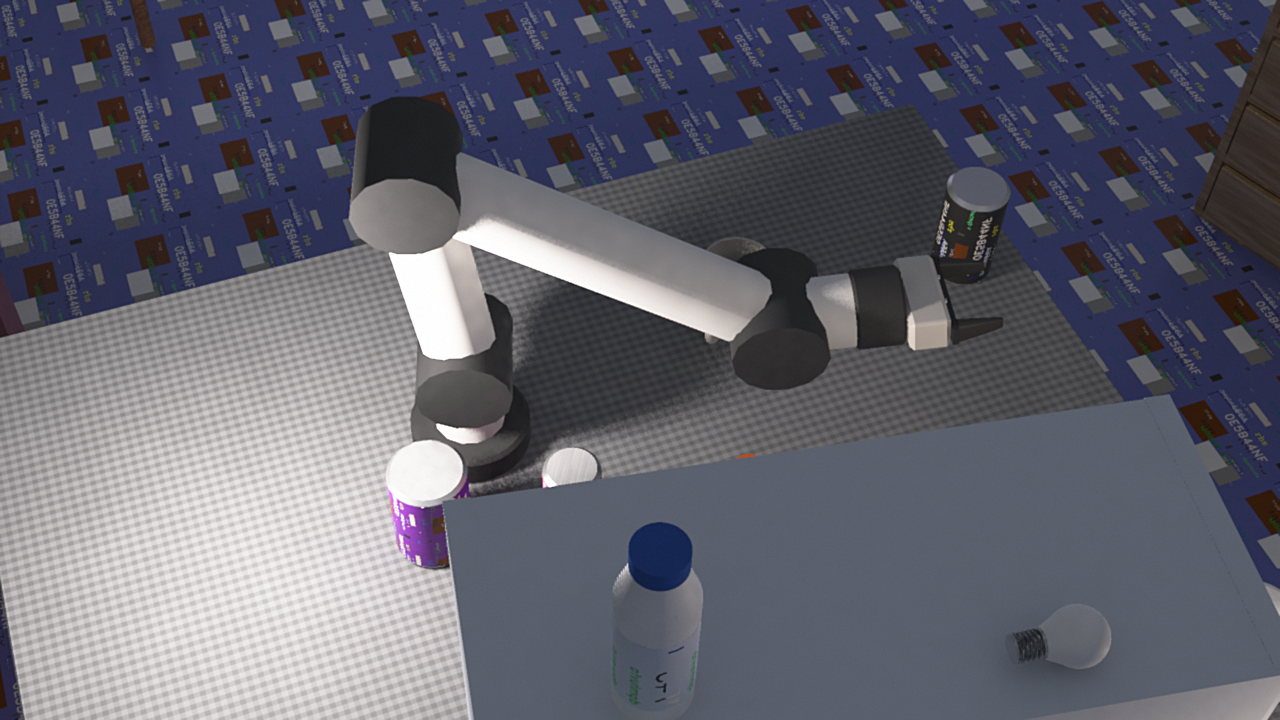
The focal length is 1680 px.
- depth at the bottle at column 656, row 625: 0.79 m.
- which farther the can at column 422, row 497 vs the bulb at column 1064, row 639: The can.
- the surface at column 580, row 378 z distance from camera: 1.73 m.
